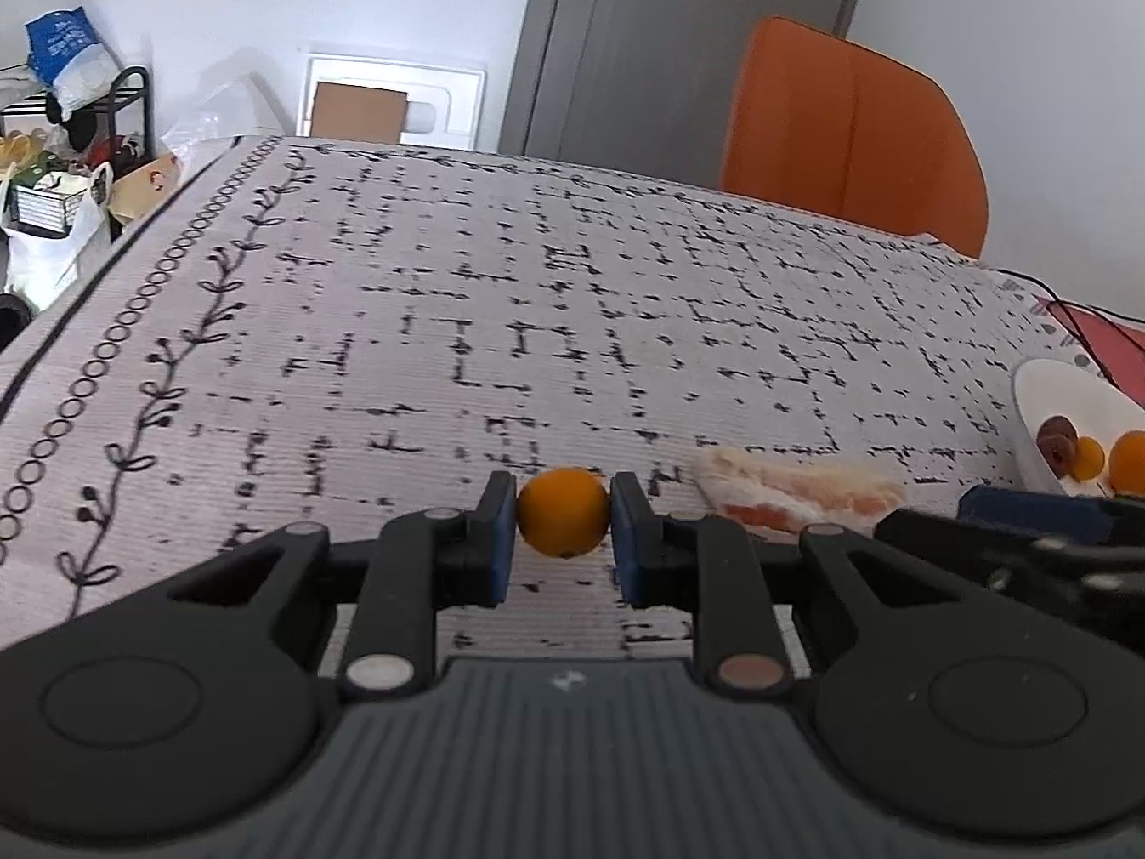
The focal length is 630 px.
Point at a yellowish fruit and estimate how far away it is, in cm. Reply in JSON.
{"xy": [565, 504], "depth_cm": 12.7}
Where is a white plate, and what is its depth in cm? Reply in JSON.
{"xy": [1047, 389], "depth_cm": 28.2}
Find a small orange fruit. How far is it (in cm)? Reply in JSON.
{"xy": [1090, 458], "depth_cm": 24.8}
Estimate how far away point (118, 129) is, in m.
1.31
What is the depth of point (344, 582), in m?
0.09
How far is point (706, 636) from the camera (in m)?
0.07
